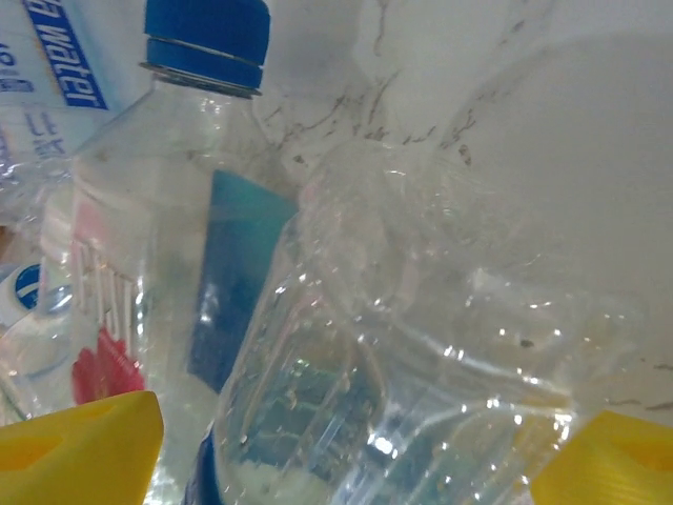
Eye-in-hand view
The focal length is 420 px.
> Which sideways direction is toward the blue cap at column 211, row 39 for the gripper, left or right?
left
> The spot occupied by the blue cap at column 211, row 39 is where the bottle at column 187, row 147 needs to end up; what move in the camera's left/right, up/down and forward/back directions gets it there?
10 mm to the right; 22 mm up; 13 mm back
